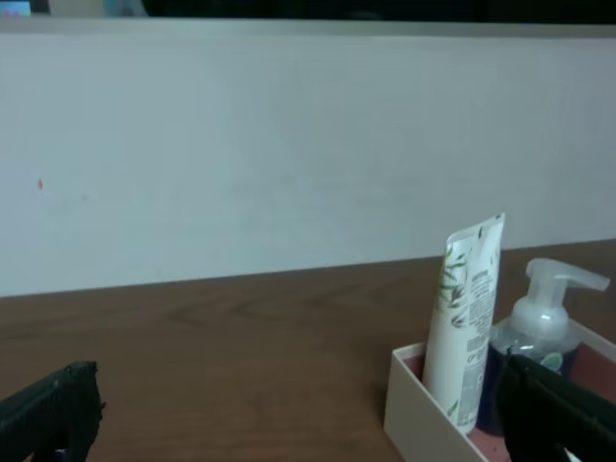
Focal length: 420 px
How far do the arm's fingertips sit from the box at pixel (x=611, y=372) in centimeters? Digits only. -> 40.0
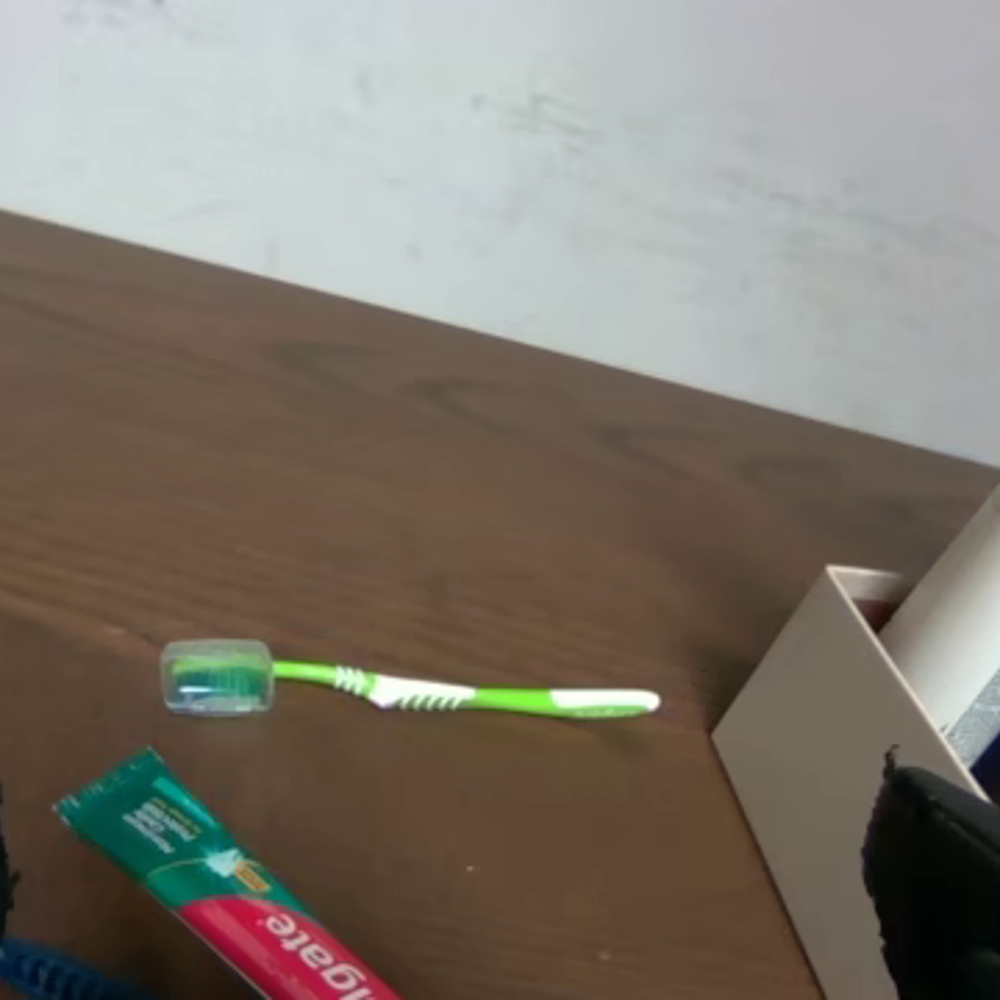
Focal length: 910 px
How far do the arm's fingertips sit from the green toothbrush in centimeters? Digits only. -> 22.2
